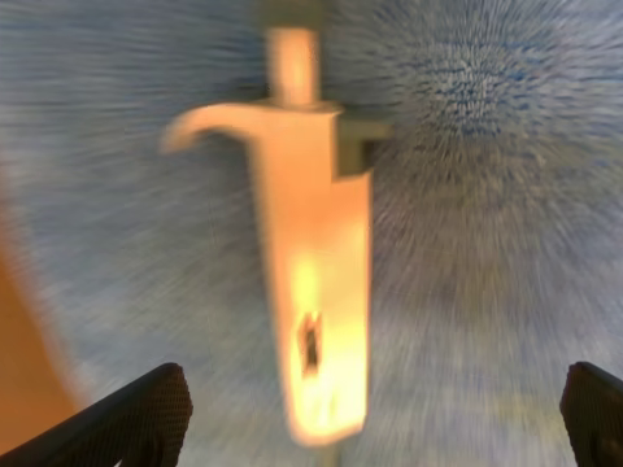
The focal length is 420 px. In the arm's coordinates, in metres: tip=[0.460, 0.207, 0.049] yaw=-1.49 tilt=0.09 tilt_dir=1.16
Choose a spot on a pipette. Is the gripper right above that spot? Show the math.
Pipette: pixel (312, 260)
Where the gripper would land: (388, 277)
Gap right in the picture ≈ -0.021 m
Gap up in the picture ≈ 0.016 m
Picture right, in the arm's axes = (cos(yaw), sin(yaw)) = (cos(-1.49), sin(-1.49)) = (0.081, -0.997)
Picture up, in the arm's axes = (-sin(yaw), cos(yaw)) = (0.997, 0.081)
Move = gap right × picture right + gap up × picture up = -0.021 × (0.081, -0.997) + 0.016 × (0.997, 0.081) = (0.014, 0.022) m
New position = tip + move = (0.460, 0.207) + (0.014, 0.022) = (0.474, 0.229) m
Distance to move = √(0.014² + 0.022²) = 0.026 m
Lined up (within 0.02 m)? 0.026 ≥ 0.02, so no
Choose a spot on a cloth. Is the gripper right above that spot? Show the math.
Cloth: pixel (582, 195)
Where the gripper would land: (388, 277)
Gap right in the picture ≈ 0.057 m
Gap up in the picture ≈ 0.032 m
Picture right, in the arm's axes = (cos(yaw), sin(yaw)) = (cos(-1.49), sin(-1.49)) = (0.081, -0.997)
Picture up, in the arm's axes = (-sin(yaw), cos(yaw)) = (0.997, 0.081)
Move = gap right × picture right + gap up × picture up = 0.057 × (0.081, -0.997) + 0.032 × (0.997, 0.081) = (0.037, -0.054) m
New position = tip + move = (0.460, 0.207) + (0.037, -0.054) = (0.497, 0.153) m
Distance to move = √(0.037² + (-0.054)²) = 0.065 m
Lined up (within 0.02 m)? 0.065 ≥ 0.02, so no
